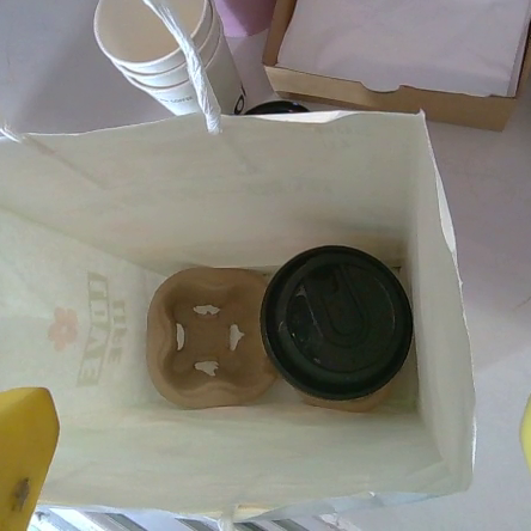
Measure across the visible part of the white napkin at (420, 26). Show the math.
Physical span ≈ 20.2 cm
Edge pixels: (290, 26), (526, 26)
Span in pixels = 526 - 290 = 236 px
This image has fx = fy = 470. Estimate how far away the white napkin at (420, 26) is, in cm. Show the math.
Distance = focal length · physical span / span in pixels = 470 · 20.2 / 236 = 40.2 cm
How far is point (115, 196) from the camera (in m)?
0.236
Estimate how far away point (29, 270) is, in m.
0.251
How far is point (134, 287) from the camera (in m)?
0.354
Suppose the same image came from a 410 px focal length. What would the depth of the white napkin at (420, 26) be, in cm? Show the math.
Distance = focal length · physical span / span in pixels = 410 · 20.2 / 236 = 35.1 cm
